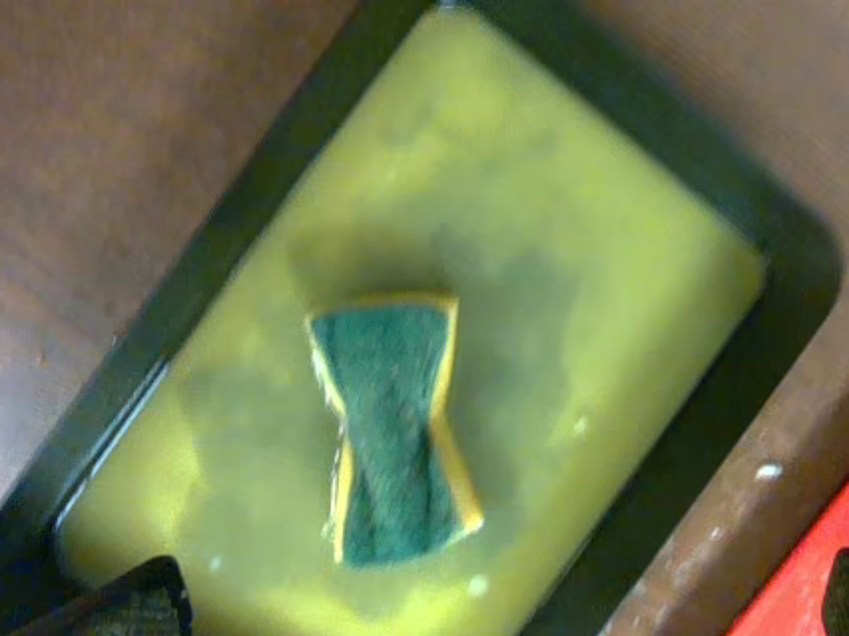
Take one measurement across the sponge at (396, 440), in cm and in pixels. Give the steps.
Real size ≈ 9.1 cm
Edge pixels: (379, 297), (410, 557)
Apparent size = √((410 - 379)² + (557 - 297)²) = 262 px
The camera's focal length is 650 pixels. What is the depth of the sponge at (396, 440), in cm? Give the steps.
Distance = focal length × real size / apparent size = 650 × 9.1 / 262 = 22.6 cm
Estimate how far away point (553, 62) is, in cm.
24.2
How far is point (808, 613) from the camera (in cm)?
28.7
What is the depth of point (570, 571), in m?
0.266
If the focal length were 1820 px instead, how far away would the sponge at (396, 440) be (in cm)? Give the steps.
Distance = focal length × real size / apparent size = 1820 × 9.1 / 262 = 63.2 cm
